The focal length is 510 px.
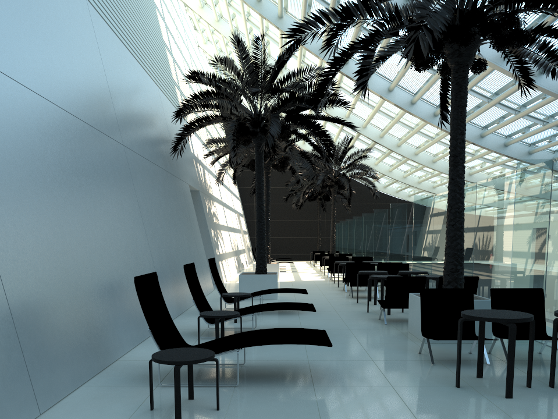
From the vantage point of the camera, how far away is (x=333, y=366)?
5916 millimetres

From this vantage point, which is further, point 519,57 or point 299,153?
point 299,153

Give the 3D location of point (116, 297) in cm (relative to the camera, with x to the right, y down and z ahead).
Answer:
(-224, 119, 685)

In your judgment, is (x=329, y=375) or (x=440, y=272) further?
(x=440, y=272)

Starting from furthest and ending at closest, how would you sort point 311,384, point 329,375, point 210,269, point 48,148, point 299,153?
point 299,153, point 210,269, point 48,148, point 329,375, point 311,384

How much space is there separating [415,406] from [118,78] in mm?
8527

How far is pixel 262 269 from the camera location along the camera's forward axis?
13.5 m

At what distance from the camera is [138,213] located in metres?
9.14

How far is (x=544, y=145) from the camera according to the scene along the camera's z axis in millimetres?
18510

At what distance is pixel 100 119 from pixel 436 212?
26.8ft

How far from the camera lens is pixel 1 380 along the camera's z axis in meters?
3.81

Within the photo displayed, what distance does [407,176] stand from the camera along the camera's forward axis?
3127 cm

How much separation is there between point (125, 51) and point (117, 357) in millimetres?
7516

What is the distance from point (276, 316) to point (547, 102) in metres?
10.3

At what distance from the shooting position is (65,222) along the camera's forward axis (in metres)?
5.92

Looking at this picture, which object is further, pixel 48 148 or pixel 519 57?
pixel 519 57

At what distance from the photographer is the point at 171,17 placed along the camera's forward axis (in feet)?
72.4

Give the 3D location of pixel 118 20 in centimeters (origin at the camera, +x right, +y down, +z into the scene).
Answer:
(-343, -396, 1174)

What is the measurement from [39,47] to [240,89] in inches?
317

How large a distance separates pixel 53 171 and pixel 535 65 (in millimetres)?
8023

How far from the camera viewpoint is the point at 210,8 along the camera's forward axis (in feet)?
86.5

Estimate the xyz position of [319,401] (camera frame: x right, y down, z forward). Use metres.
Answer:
(0.39, 1.79, 4.55)

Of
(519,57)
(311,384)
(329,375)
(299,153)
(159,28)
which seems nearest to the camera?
(311,384)
